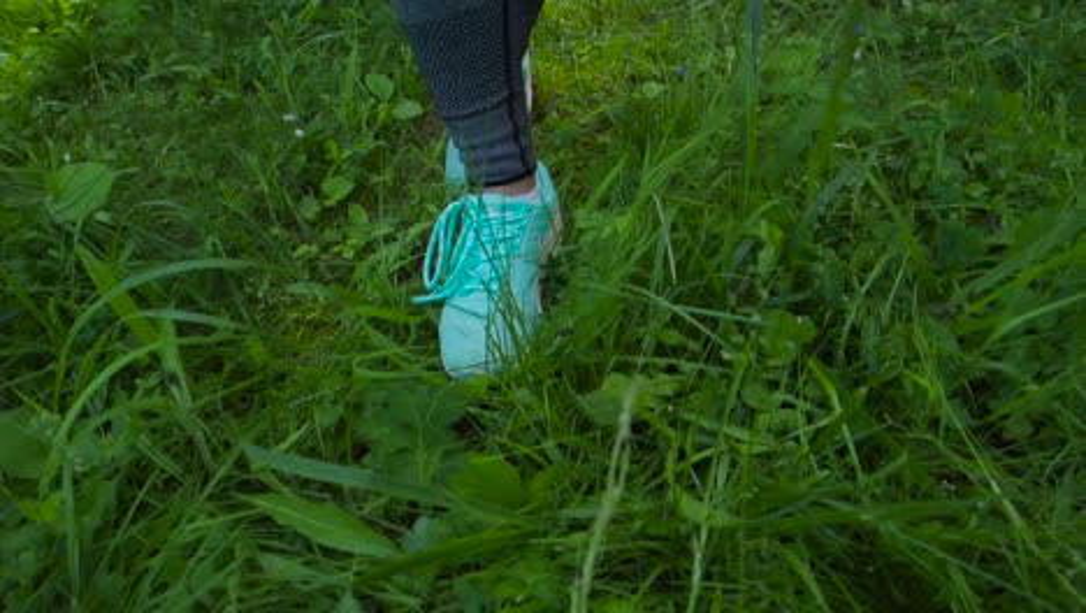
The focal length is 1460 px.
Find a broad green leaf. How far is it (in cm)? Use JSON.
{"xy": [339, 474], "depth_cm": 120.4}
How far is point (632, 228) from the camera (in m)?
1.395
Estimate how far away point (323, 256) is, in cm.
157.2
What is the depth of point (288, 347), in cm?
145.2
